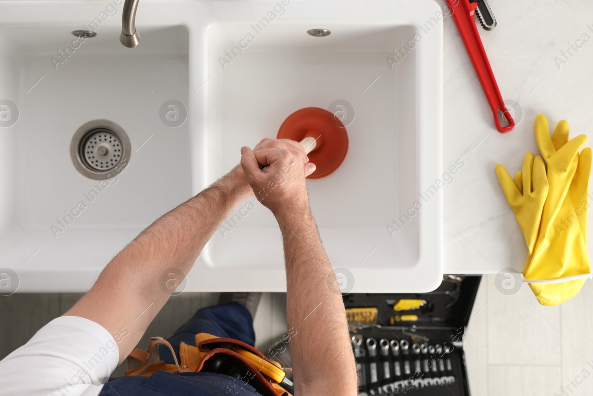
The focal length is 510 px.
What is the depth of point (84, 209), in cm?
93.4
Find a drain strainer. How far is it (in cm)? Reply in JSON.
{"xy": [100, 149], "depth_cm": 94.2}
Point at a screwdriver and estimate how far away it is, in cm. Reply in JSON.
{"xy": [414, 319], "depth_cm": 118.0}
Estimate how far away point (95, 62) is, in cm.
93.2
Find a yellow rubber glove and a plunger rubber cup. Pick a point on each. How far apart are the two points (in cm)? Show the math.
Yellow rubber glove: pixel (556, 169), depth ≈ 83.3 cm
Plunger rubber cup: pixel (322, 135), depth ≈ 91.4 cm
Gap across the image ≈ 37.9 cm
Depth gap = 91.4 - 83.3 = 8.1 cm
Distance = sqrt(gap across the image^2 + depth gap^2) = sqrt(37.9^2 + 8.1^2) = 38.8 cm
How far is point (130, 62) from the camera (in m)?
0.93
